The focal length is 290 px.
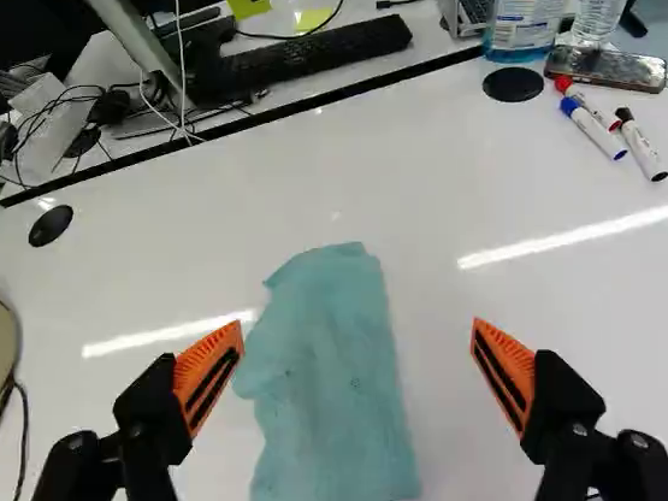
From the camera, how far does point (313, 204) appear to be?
16.77 inches

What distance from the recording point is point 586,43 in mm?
440

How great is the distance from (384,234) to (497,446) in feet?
0.815

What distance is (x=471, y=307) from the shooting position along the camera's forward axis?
29.6 cm

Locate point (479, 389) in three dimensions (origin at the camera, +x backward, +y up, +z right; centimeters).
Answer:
(-25.6, -13.2, 13.8)

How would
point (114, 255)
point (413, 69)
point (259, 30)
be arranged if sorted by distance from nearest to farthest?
1. point (114, 255)
2. point (413, 69)
3. point (259, 30)

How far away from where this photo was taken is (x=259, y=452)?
0.896 feet

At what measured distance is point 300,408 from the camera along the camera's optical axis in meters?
0.264

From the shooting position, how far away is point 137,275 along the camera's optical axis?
43.4 centimetres

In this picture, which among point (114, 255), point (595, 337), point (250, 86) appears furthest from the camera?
point (250, 86)

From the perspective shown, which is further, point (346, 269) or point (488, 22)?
point (488, 22)

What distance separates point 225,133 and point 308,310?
1.438ft

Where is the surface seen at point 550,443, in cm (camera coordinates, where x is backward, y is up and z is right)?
(-9.7, -7.2, 8.1)

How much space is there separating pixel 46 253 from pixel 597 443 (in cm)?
71.8

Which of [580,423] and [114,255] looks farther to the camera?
[114,255]

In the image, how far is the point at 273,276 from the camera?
0.356 meters

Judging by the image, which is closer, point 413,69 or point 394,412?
point 394,412

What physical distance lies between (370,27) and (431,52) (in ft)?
0.458

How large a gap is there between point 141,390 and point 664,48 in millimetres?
2422

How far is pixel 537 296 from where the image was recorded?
28.5cm

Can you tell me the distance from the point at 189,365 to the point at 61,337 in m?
0.416

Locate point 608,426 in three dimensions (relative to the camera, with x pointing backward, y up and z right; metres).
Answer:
(-0.218, -0.151, 0.234)

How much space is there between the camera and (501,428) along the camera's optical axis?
0.778 ft
